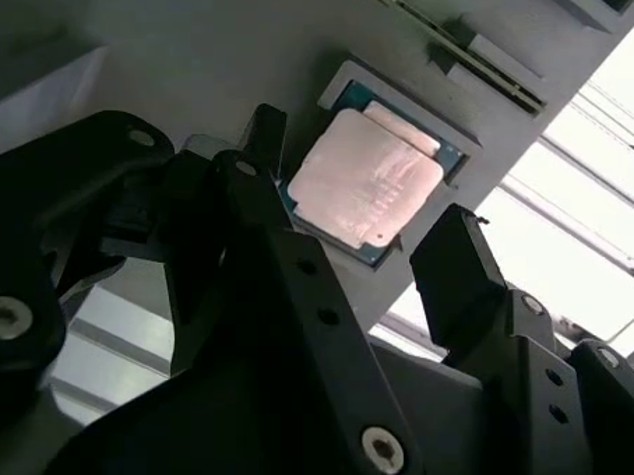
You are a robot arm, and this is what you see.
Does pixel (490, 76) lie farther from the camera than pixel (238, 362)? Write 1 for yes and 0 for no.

1

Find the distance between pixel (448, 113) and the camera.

7.4 inches

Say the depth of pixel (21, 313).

2.5 inches

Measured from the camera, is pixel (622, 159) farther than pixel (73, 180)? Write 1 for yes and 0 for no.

1

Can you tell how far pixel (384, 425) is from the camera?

2.6 inches

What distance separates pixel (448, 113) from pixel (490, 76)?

1.1 inches

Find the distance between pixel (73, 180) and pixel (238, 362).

1.5 inches

